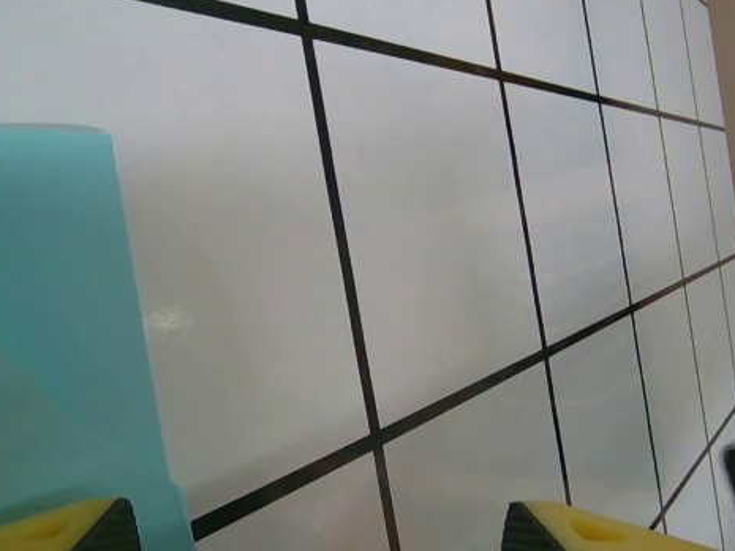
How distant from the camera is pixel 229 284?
12.3 cm

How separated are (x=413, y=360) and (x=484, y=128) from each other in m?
0.089

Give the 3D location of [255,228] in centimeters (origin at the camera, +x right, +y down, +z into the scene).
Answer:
(-2.4, -1.0, 13.0)

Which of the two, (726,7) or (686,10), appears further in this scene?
(726,7)

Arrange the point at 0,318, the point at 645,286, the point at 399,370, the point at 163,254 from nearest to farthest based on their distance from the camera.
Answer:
the point at 0,318 → the point at 163,254 → the point at 399,370 → the point at 645,286

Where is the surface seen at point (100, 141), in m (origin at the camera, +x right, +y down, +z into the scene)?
(-0.046, -0.023, 0.105)

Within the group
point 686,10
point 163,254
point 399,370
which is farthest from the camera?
point 686,10

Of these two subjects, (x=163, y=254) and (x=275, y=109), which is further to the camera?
(x=275, y=109)

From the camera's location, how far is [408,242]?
17.2 cm

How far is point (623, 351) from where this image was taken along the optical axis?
292mm

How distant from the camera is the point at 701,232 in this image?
434mm

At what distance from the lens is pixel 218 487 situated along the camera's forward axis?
11.4cm

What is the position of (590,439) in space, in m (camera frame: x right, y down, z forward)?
(0.087, 0.065, 0.252)

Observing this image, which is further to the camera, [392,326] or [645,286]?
[645,286]

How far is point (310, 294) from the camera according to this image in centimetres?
14.0

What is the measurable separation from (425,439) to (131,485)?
0.285 feet

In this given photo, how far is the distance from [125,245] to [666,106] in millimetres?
383

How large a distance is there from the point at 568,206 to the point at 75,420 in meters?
0.216

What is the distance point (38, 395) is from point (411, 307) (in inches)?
3.97

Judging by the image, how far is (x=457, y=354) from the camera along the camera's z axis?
18.4cm

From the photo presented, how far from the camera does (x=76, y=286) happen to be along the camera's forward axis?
0.322 feet

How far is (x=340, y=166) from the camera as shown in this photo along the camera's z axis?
15.4 cm

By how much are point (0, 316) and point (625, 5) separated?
0.365 meters
